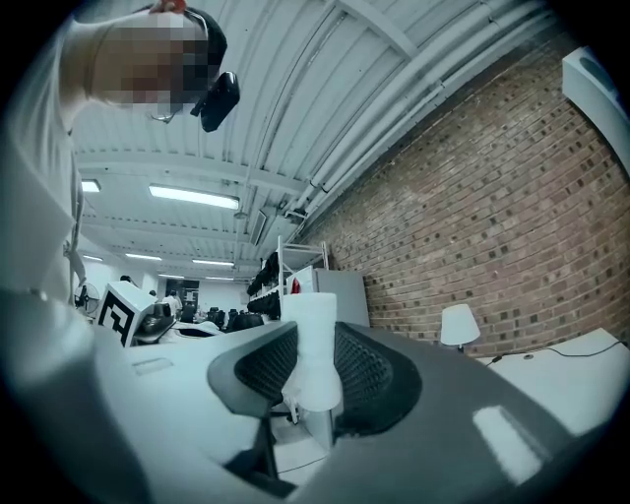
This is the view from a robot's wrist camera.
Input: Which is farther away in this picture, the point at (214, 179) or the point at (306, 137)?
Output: the point at (214, 179)
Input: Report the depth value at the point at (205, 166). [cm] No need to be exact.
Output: approx. 135 centimeters
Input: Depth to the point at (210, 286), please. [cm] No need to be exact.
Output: approx. 432 centimeters
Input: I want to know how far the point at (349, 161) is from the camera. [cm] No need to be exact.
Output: approx. 129 centimeters
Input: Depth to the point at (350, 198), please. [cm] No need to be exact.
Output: approx. 163 centimeters
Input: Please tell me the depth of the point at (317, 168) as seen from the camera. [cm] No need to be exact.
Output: approx. 179 centimeters
